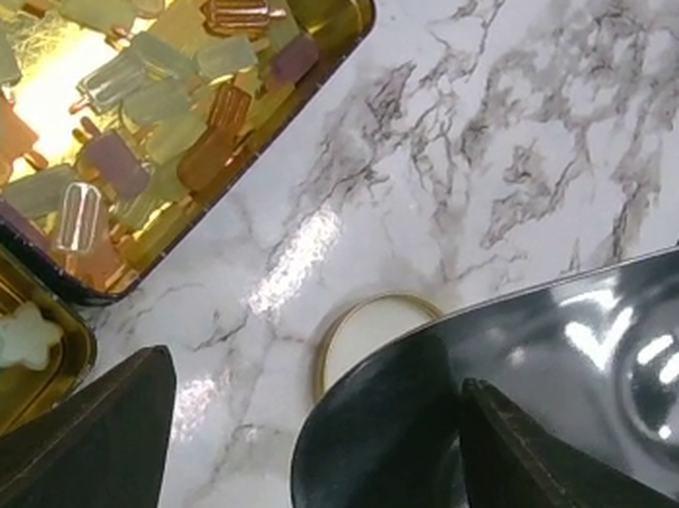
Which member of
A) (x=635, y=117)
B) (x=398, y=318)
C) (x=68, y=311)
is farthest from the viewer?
(x=635, y=117)

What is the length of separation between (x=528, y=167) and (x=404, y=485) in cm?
31.1

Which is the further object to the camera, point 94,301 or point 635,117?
point 635,117

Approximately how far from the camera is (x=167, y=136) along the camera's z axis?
0.31m

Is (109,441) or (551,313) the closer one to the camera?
(109,441)

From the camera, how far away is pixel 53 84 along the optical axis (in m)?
0.29

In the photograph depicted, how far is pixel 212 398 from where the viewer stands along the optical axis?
0.31 meters

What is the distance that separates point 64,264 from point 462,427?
0.18m

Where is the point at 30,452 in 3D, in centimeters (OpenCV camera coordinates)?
(-4.2, 2.7, 10.1)

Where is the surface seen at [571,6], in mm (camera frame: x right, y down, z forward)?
(138, -147, 461)

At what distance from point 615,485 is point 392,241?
0.933 feet

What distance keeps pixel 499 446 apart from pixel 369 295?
10.00 inches

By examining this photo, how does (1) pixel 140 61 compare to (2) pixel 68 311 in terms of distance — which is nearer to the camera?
(2) pixel 68 311

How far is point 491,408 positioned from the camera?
0.394 ft

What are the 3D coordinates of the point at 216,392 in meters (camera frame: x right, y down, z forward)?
(-0.051, 0.058, 0.314)

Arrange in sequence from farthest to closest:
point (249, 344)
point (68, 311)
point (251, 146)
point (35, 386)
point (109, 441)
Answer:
point (249, 344)
point (251, 146)
point (35, 386)
point (68, 311)
point (109, 441)

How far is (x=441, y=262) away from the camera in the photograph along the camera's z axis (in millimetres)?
385

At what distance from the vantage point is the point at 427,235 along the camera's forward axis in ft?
1.26

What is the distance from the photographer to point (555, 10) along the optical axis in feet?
1.49

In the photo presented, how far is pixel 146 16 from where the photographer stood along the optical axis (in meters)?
0.31

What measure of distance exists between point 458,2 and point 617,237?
0.552ft

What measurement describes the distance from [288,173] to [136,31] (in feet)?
0.28

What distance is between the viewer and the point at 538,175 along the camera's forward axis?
0.43m
